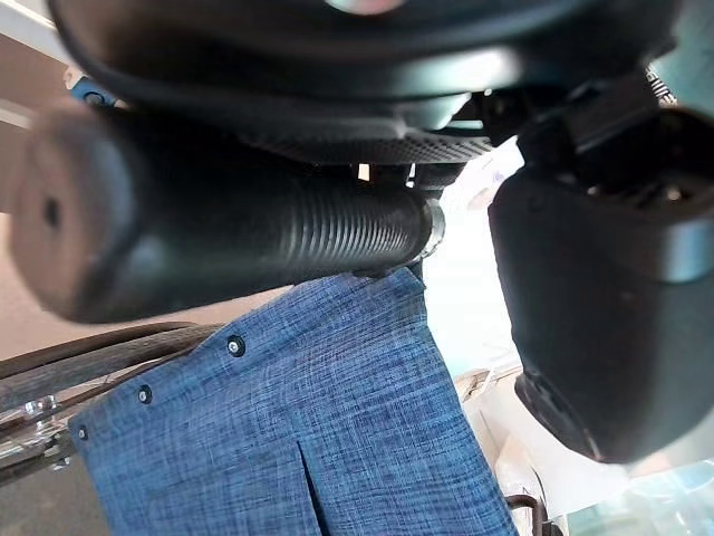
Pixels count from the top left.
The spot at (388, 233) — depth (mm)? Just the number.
92
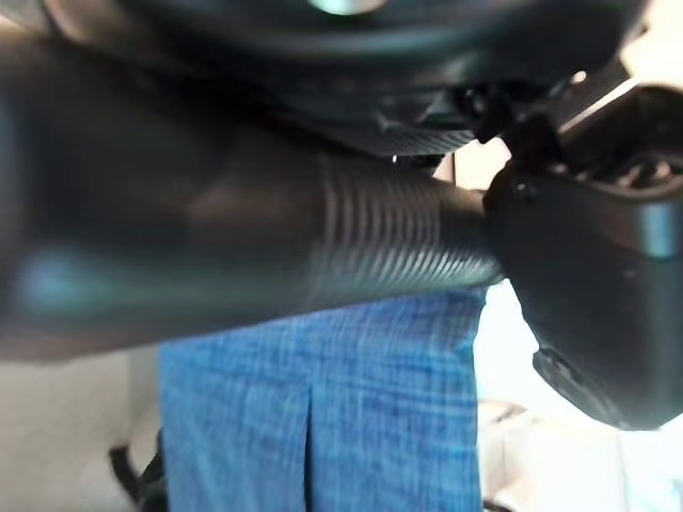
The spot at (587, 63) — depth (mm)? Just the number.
51
